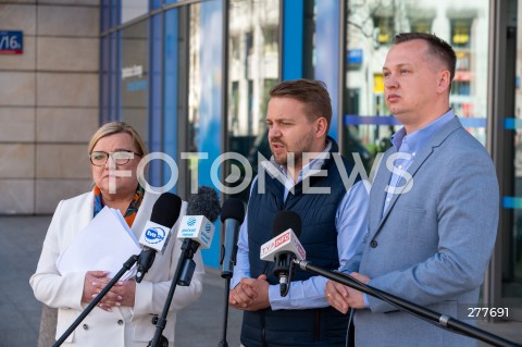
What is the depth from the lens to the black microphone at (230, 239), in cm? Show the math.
Edges: (231, 198), (231, 276)
Actual size parallel to the image plane ≈ 26.9 cm
Size in pixels = 276 - 198 = 78 px
Focal length ≈ 990 px
Distance from the camera = focal length · actual size / size in pixels = 990 · 26.9 / 78 = 341.4 cm
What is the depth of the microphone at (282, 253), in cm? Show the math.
Edges: (289, 210), (281, 296)
Actual size parallel to the image plane ≈ 24.9 cm
Size in pixels = √((289 - 281)² + (296 - 210)²) = 86 px
Distance from the camera = focal length · actual size / size in pixels = 990 · 24.9 / 86 = 286.6 cm
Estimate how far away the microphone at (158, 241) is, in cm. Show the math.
Edges: (175, 194), (135, 279)
Actual size parallel to the image plane ≈ 31.3 cm
Size in pixels = √((175 - 135)² + (279 - 194)²) = 94 px
Distance from the camera = focal length · actual size / size in pixels = 990 · 31.3 / 94 = 329.6 cm
